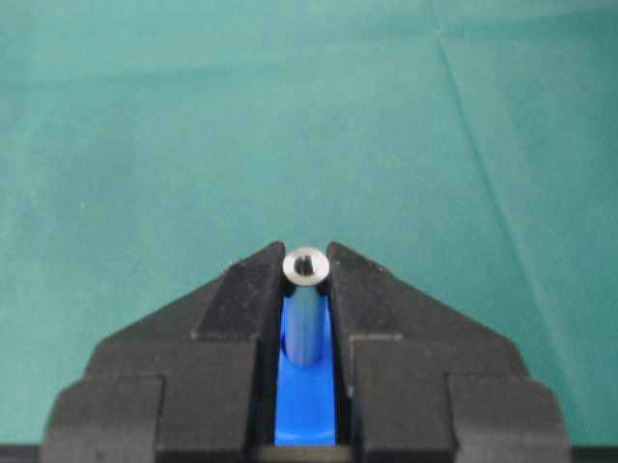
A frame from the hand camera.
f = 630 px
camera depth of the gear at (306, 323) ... 16 cm
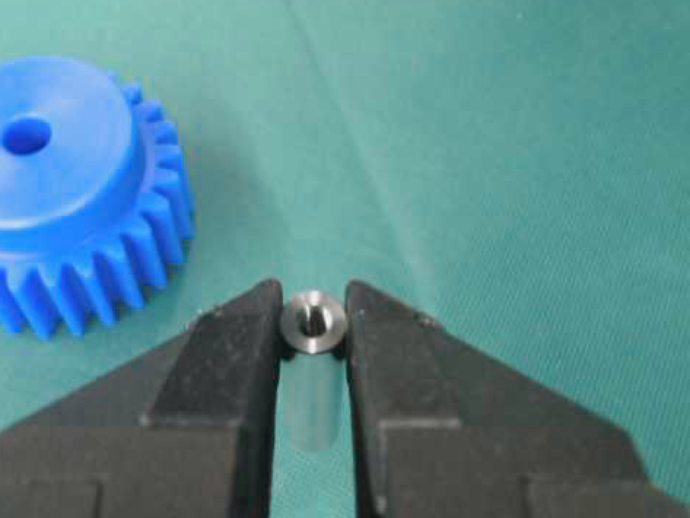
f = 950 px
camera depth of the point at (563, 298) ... 28 cm
